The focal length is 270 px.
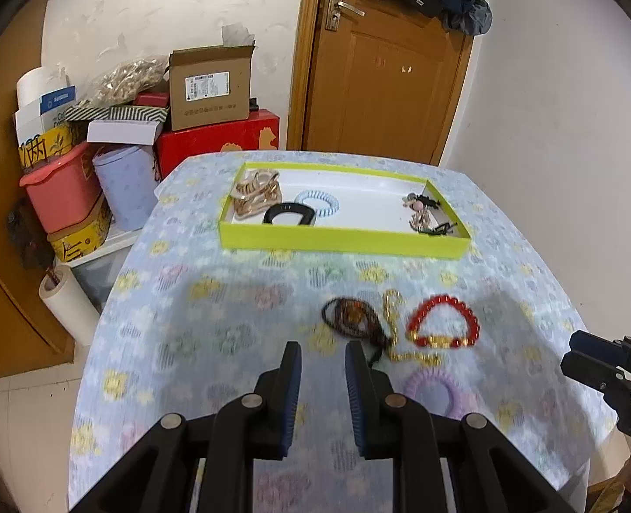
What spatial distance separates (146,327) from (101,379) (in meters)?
0.06

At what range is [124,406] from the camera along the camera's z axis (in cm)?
13.5

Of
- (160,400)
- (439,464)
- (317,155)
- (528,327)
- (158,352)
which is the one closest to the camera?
(439,464)

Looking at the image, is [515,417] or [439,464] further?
[515,417]

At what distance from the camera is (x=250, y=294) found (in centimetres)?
22.8

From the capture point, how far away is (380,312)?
8.93 inches

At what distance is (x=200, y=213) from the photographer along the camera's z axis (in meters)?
0.31

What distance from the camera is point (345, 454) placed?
0.446ft

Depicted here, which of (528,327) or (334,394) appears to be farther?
(528,327)

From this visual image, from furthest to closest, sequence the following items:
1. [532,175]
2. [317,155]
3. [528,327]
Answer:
[532,175] > [317,155] > [528,327]

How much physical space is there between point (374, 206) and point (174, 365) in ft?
0.99

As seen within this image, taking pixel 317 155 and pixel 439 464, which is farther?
pixel 317 155

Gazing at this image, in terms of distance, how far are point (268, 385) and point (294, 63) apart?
3.426 ft

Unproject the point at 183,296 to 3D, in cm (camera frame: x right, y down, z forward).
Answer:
(-11.8, 3.3, 21.8)

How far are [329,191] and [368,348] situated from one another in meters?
0.24

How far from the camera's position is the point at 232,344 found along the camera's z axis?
0.19 meters

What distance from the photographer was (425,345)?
0.660 feet

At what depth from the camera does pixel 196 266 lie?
9.70 inches

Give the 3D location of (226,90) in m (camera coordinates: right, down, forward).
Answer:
(-0.265, -0.499, 0.661)

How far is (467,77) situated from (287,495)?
1.69 metres

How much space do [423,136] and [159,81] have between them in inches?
47.98

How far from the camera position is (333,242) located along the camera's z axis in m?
0.27

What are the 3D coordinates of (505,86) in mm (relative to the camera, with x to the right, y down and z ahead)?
(931, -884, 892)
